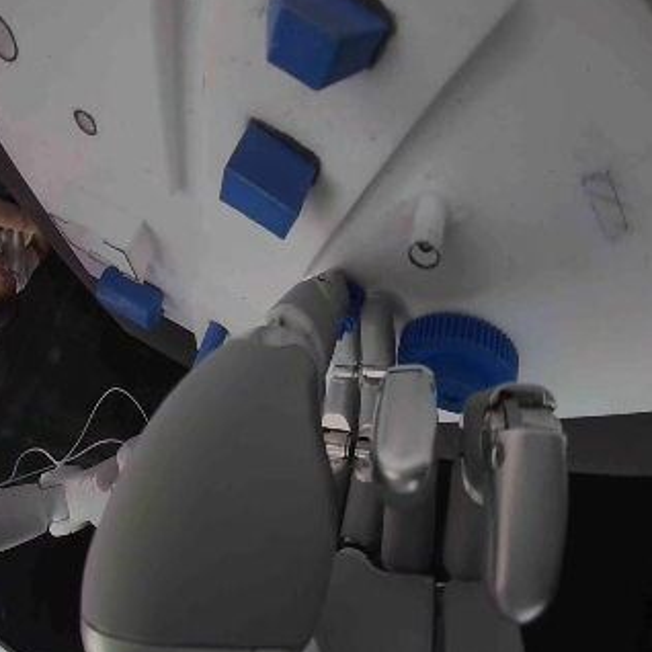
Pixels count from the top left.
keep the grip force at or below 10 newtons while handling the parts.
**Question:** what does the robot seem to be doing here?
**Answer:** handling a small part on a board

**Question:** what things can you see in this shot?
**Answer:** a robot hand, a white board, blue blocks, a ridged blue disc, a white post and some thin white wires

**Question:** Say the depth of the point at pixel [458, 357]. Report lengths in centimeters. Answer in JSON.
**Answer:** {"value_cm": 11.7}

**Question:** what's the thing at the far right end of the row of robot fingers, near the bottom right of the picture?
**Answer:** it's a grey robotic finger with a rounded tip.

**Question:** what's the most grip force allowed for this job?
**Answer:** 10 newtons

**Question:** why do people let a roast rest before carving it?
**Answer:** resting helps the meat hold on to its juices when it's cut.

